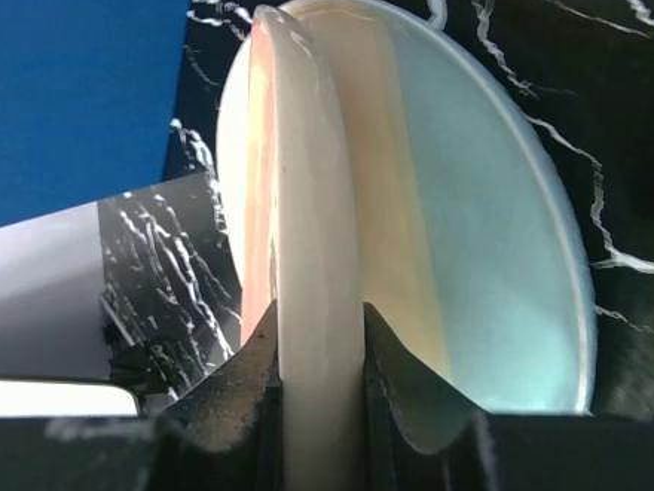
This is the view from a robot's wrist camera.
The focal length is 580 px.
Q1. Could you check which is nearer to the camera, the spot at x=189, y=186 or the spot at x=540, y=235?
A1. The spot at x=540, y=235

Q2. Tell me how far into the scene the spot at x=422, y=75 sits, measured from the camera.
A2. 177 millimeters

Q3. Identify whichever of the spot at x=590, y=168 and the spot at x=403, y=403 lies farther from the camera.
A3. The spot at x=590, y=168

